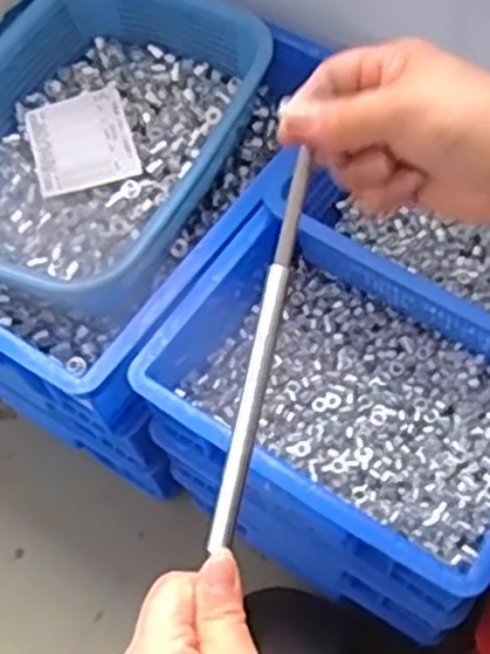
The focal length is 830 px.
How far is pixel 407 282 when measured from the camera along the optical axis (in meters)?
0.636

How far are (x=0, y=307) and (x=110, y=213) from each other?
0.441 feet

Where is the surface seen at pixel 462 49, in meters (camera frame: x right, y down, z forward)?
(0.205, -0.261, 0.768)

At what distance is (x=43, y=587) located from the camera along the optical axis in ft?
2.888

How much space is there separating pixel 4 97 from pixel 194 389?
1.142ft

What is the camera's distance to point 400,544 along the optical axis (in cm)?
56.6

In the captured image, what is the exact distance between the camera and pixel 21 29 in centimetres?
81.6

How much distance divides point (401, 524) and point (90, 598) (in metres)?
0.392

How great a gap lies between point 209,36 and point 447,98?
1.692 feet

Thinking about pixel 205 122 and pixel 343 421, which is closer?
pixel 343 421

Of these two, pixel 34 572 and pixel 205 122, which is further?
pixel 34 572

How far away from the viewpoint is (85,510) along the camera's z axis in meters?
0.914

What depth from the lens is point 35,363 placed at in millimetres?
643

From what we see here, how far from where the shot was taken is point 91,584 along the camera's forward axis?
2.887ft

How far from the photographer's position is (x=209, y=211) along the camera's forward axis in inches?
31.17

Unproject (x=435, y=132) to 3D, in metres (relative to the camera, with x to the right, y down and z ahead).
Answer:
(0.084, -0.085, 0.359)

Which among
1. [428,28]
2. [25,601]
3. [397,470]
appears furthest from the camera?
[25,601]

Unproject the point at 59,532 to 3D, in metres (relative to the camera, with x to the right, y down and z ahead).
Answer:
(-0.198, 0.221, 0.906)

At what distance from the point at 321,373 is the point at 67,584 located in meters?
0.376

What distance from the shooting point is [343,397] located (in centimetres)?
71.2

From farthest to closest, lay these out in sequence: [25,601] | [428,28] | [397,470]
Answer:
[25,601] > [428,28] > [397,470]

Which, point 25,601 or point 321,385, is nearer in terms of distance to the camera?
point 321,385

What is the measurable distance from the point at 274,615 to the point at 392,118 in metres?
0.545
